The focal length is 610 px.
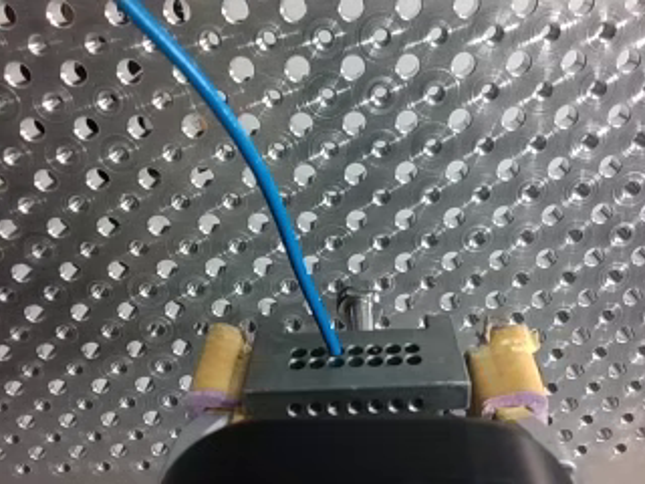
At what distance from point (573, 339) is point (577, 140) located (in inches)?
3.69

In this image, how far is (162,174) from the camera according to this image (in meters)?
0.24

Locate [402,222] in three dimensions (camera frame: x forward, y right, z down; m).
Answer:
(0.246, 0.033, -0.008)

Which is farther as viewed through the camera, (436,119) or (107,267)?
(107,267)

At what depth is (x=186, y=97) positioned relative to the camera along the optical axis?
0.23 metres

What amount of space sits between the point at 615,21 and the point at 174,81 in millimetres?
158

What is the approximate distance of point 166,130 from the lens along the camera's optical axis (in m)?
0.23

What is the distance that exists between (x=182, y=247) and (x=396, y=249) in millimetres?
88

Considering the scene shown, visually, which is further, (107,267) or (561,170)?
(107,267)

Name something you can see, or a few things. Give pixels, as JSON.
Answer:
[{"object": "blue cable", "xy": [265, 190]}, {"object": "connector", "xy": [355, 380]}]

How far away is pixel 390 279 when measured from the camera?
25.7cm

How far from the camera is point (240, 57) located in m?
0.22

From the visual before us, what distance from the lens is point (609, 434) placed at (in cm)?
29.3

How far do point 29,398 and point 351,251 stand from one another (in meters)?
0.17

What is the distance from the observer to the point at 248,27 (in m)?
0.22

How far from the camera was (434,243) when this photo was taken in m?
0.25

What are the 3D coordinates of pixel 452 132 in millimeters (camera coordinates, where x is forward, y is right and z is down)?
(230, 49, -42)

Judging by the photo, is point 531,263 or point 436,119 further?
point 531,263
